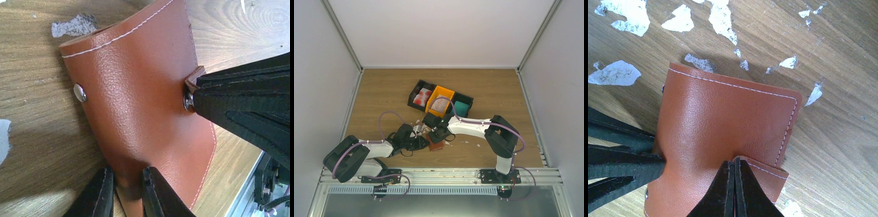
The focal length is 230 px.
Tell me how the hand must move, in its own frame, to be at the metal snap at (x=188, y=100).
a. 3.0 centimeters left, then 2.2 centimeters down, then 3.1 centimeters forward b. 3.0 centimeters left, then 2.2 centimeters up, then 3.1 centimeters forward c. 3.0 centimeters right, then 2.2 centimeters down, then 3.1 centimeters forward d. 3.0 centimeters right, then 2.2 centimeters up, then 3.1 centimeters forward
d
